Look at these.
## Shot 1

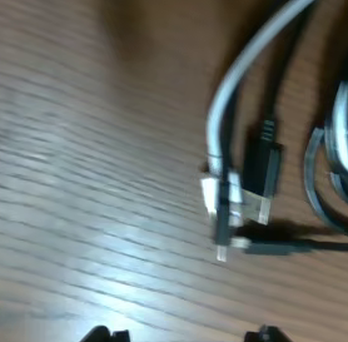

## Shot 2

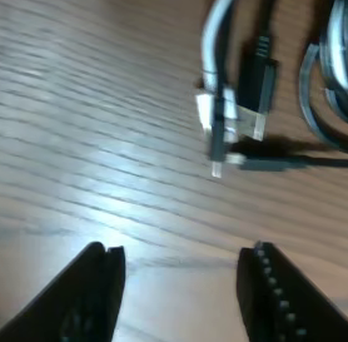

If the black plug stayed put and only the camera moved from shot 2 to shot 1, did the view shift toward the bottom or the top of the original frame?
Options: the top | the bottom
the top

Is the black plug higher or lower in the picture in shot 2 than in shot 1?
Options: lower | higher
higher

